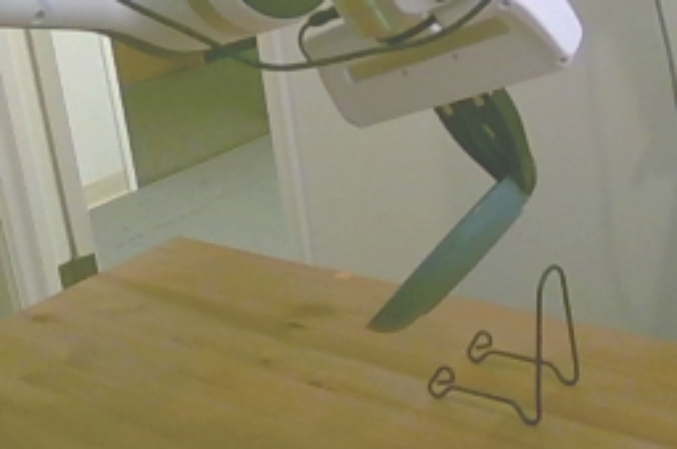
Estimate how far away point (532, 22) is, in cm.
66.5
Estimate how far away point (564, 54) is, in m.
0.676
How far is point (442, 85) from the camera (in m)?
0.737
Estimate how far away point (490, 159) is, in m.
0.772
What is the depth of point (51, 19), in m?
0.639
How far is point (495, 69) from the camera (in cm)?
70.8
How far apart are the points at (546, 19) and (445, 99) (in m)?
0.116
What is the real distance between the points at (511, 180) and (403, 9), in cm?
17.5
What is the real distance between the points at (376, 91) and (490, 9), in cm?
12.3
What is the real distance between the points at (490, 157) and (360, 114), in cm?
10.3
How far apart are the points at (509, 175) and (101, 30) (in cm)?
31.4
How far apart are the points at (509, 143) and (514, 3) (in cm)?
13.2
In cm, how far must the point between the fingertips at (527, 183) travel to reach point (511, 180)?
1.7
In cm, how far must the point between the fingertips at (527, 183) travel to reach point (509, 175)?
2.1
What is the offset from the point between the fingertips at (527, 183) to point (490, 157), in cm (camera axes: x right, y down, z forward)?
-3.0, -2.1, -1.6
